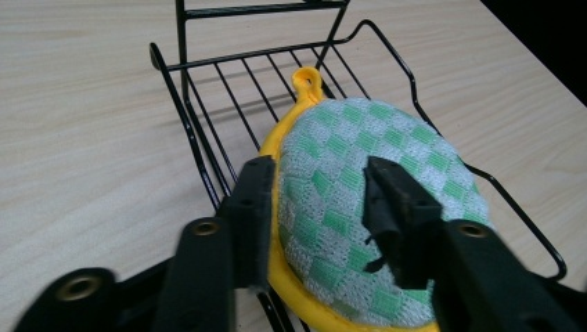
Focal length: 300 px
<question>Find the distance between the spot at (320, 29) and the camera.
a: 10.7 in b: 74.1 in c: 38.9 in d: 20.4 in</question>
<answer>a</answer>
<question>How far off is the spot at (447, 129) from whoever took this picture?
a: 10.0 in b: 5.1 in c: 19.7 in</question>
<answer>a</answer>
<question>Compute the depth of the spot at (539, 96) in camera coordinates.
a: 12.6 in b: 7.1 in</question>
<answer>a</answer>
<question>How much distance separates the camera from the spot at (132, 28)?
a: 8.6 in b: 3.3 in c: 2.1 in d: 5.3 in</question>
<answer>a</answer>
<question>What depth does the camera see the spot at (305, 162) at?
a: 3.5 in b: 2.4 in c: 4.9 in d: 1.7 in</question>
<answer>c</answer>
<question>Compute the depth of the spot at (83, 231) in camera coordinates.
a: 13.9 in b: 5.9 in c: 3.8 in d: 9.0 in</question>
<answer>b</answer>
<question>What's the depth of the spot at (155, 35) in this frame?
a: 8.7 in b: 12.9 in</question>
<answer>a</answer>
